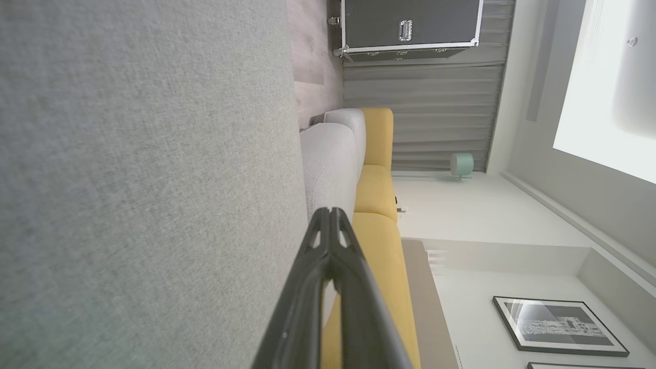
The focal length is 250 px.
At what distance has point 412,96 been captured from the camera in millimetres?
3298

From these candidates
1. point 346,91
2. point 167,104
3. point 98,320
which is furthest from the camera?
point 346,91

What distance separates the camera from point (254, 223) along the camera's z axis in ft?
0.727

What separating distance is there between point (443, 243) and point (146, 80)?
2143 millimetres

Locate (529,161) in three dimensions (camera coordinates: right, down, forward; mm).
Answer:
(2419, -403, 2929)

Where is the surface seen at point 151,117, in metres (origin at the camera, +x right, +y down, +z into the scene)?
(-0.087, -0.039, 0.121)

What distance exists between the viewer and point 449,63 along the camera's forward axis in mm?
3089

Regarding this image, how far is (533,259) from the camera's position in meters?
1.892

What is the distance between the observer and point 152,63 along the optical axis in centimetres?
12.0

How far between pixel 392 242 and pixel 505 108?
9.514 ft

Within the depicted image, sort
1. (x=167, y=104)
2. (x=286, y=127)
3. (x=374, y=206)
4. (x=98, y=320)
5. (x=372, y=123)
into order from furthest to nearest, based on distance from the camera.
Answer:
(x=372, y=123) > (x=374, y=206) > (x=286, y=127) > (x=167, y=104) > (x=98, y=320)

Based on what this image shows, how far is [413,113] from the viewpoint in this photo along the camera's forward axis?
337.6 cm

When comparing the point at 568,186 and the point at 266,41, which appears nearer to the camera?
the point at 266,41

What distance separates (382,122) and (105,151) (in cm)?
278.1

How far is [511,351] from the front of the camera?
136.4 cm

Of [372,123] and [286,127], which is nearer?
[286,127]

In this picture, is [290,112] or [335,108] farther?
[335,108]

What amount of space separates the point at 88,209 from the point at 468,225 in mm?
2462

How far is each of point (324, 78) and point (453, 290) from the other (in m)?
2.001

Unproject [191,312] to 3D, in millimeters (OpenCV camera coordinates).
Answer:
(-83, 72, 150)

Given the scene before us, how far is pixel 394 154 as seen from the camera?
11.922 feet

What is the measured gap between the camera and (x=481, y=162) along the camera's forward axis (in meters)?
3.506

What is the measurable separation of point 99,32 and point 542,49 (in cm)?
398.5
